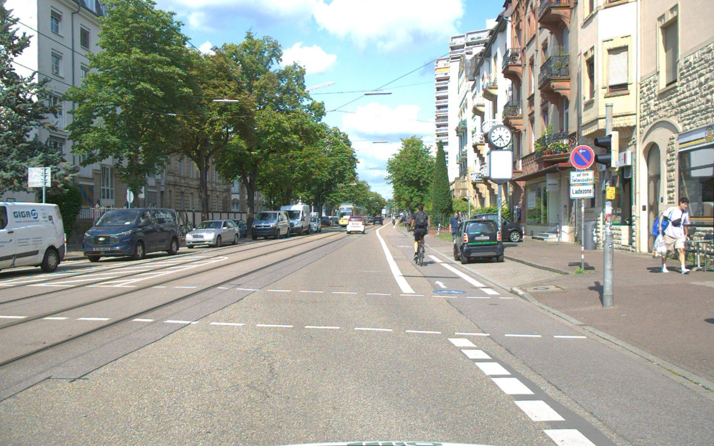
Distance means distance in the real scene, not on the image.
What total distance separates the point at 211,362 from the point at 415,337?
107 inches

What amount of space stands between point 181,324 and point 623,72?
18940 mm

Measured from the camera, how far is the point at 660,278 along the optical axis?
12926mm

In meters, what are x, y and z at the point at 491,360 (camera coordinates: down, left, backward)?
(1.40, -1.35, -6.27)

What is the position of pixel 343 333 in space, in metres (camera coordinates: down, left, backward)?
(1.43, 0.25, -7.90)

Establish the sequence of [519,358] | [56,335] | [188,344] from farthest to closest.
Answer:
[56,335]
[188,344]
[519,358]

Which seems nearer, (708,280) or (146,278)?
(708,280)

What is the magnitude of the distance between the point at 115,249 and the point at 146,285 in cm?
990

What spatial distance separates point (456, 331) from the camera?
816 cm

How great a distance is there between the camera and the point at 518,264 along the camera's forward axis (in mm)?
19000

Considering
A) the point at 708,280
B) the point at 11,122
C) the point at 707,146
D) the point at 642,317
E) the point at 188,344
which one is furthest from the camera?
the point at 11,122

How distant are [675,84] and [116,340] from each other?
17.6 meters

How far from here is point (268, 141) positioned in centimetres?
4944

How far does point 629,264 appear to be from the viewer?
16012 millimetres

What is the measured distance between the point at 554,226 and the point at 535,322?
26279mm

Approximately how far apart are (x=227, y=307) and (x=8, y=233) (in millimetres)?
9032

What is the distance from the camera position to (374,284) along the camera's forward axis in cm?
1390

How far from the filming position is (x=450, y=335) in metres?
7.87

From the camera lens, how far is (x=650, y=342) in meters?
7.31

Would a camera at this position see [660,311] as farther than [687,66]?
No

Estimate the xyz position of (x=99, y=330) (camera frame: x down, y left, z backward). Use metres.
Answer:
(1.39, 3.44, -7.83)

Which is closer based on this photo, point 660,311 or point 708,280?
point 660,311

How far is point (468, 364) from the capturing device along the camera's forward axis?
20.4 feet
